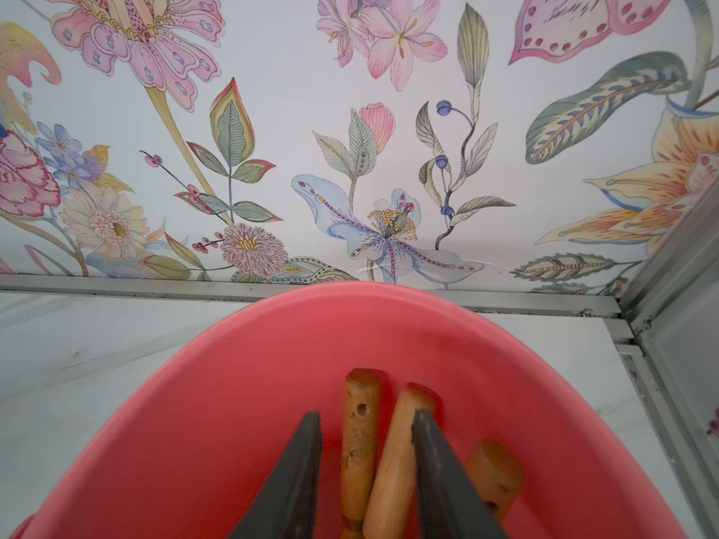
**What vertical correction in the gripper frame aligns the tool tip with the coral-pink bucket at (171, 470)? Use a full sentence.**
For the arm to point straight at the coral-pink bucket at (171, 470), its up/down shift in the tool frame is 5.4 cm down.

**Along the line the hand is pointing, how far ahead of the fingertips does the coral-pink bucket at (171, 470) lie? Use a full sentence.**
Along where the gripper points, the separation between its tips and the coral-pink bucket is 1.9 cm.

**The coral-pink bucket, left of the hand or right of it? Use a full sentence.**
To line up with the coral-pink bucket, the gripper must shift left.

